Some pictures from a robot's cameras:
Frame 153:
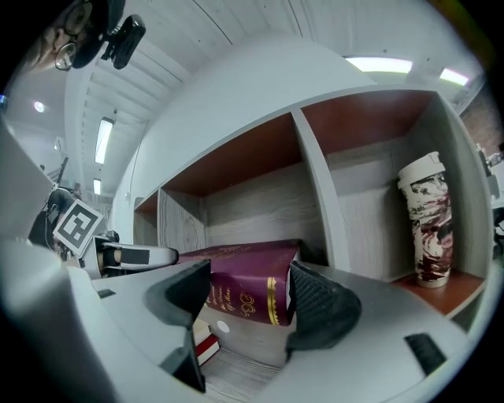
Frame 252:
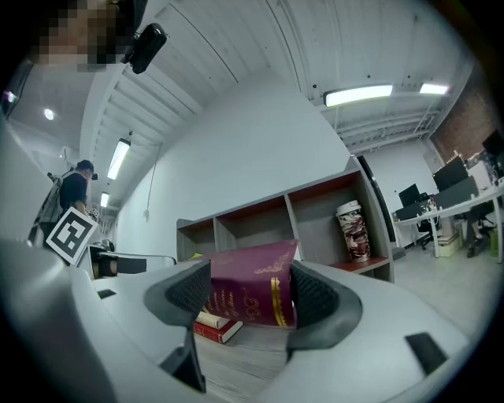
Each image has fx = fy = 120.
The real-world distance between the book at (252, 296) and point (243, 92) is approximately 1434 mm.
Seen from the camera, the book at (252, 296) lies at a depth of 75 mm.
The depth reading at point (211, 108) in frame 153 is 451 mm.
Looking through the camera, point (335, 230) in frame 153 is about 81 mm away.
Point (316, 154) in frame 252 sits 502 mm from the camera.
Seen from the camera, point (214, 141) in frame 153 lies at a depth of 394 mm.
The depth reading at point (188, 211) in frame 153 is 294 mm.
